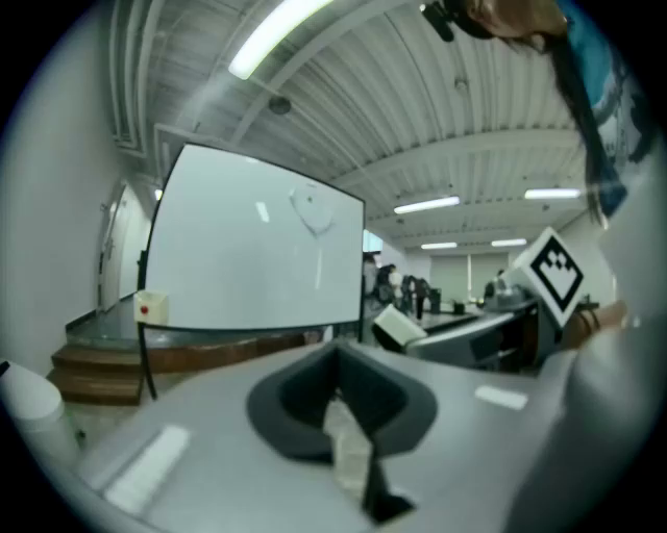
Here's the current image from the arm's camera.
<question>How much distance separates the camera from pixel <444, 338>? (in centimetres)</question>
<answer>10.1 centimetres</answer>
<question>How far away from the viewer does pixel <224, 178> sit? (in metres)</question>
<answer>0.637 metres</answer>
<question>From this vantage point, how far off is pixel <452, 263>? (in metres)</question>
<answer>5.515 metres</answer>
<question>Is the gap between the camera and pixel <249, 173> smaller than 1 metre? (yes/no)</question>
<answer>Yes</answer>
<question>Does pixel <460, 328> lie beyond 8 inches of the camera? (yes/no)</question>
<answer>No</answer>
